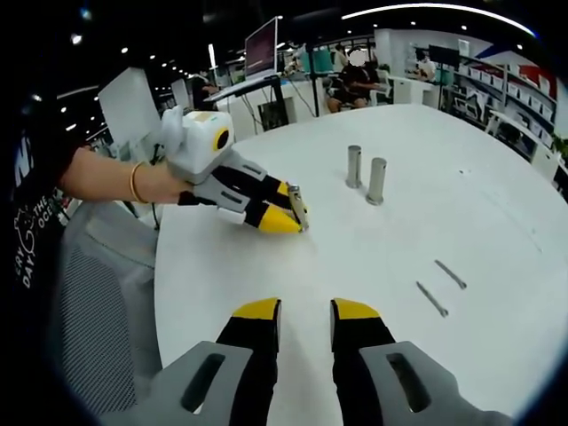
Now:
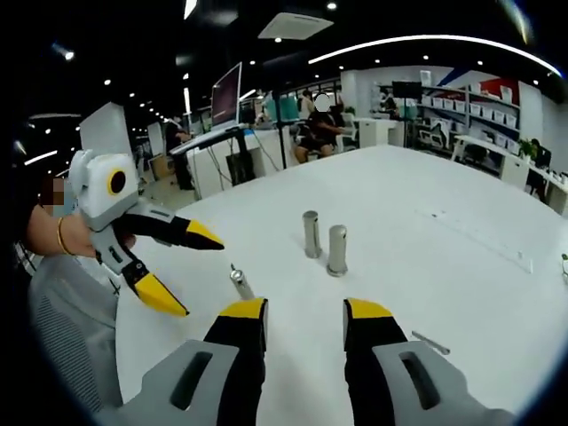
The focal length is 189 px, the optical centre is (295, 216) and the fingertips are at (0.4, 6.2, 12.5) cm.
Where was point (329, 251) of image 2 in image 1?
[370, 181]
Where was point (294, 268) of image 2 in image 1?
[337, 195]
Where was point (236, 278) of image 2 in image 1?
[292, 191]
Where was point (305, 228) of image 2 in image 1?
[349, 160]
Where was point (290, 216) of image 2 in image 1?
[331, 156]
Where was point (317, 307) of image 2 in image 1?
[355, 233]
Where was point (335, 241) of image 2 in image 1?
[376, 172]
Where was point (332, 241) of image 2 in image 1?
[373, 171]
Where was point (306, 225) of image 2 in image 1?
[350, 157]
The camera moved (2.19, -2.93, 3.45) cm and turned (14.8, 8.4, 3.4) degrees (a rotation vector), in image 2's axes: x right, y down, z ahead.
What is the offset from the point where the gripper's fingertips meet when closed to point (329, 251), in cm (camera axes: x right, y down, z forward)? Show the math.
In image 1: (370, 181)
Lens distortion: too large to triangulate
Depth by eye ≈ 21.7 cm
Right of the camera = (x - centre x) * depth / focal length = (329 - 295) * 21.7 / 189 = 3.9 cm
Down from the camera = (y - centre y) * depth / focal length = (251 - 216) * 21.7 / 189 = 4.0 cm
From the fingertips = (right, down, depth) - fingertips = (3.9, 4.0, 21.7) - (0.4, 6.2, 12.5) = (3.5, -2.2, 9.2) cm
Between the fingers? no
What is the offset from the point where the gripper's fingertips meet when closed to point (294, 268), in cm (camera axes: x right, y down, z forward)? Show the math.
In image 1: (337, 195)
Lens distortion: too large to triangulate
Depth by eye ≈ 24.6 cm
Right of the camera = (x - centre x) * depth / focal length = (294 - 295) * 24.6 / 189 = -0.1 cm
Down from the camera = (y - centre y) * depth / focal length = (268 - 216) * 24.6 / 189 = 6.8 cm
From the fingertips = (right, down, depth) - fingertips = (-0.1, 6.8, 24.6) - (0.4, 6.2, 12.5) = (-0.5, 0.6, 12.1) cm
Between the fingers? no
